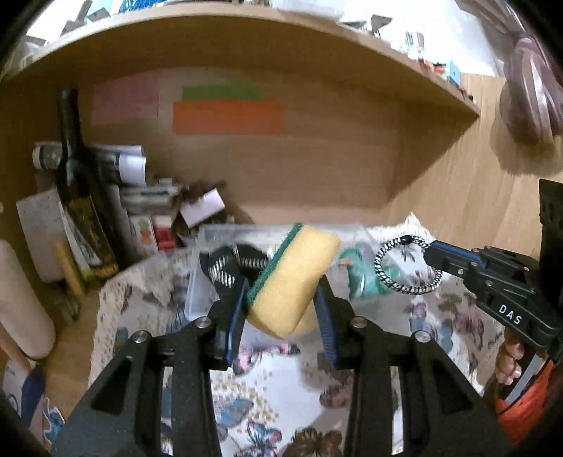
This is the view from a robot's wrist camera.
- The surface at (248, 193) vs the yellow sponge @ (296, 278), which is nearer the lens?
- The yellow sponge @ (296, 278) is closer.
- What's the camera depth reading for the surface at (348, 335)?
- Looks like 3 inches.
- Looking at this photo, would you say the surface at (225, 354) is nearer to the camera than the butterfly-print cloth @ (274, 386)? Write 1 for yes and 0 for no.
- 1
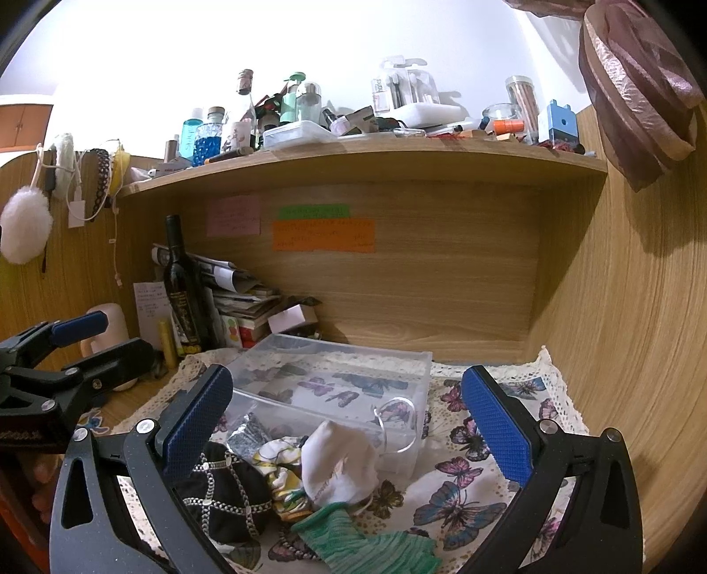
- The surface at (170, 260) vs the surface at (223, 331), which is nearer the lens?
- The surface at (170, 260) is closer.
- What's the camera depth reading for the white sock @ (340, 463)?
- Looks like 7 inches.
- Looking at this photo, would you say the surface at (387, 292) is nearer to the camera than the surface at (325, 446)? Write 1 for yes and 0 for no.
- 0
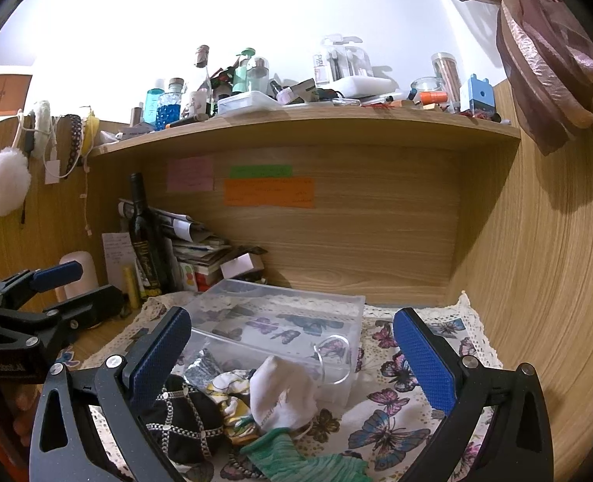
- The surface at (170, 243) vs the matt woven butterfly-print cloth @ (396, 414), which is nearer the lens?
- The matt woven butterfly-print cloth @ (396, 414) is closer.
- What's the camera depth reading for the surface at (350, 162)?
- Looks like 18 inches.
- Looking at this photo, would you say the surface at (251, 194) is nearer to the camera than the surface at (315, 385)? Write 1 for yes and 0 for no.
- 0
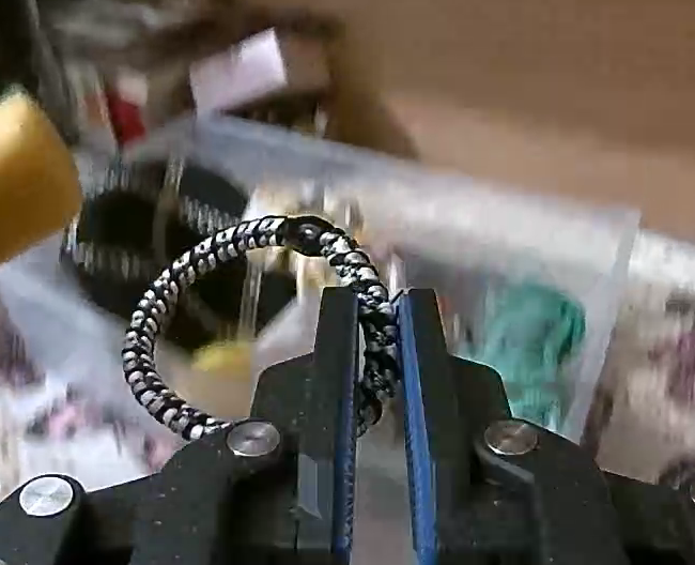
- The surface at (585, 37) vs the surface at (291, 301), which is nearer the lens?
- The surface at (291, 301) is closer.
- What's the camera depth reading for the surface at (244, 39)?
- Looks like 16 inches.
- Looking at this photo, would you say the surface at (679, 355) is nearer to the camera than the surface at (433, 29)? Write 1 for yes and 0 for no.
- 1
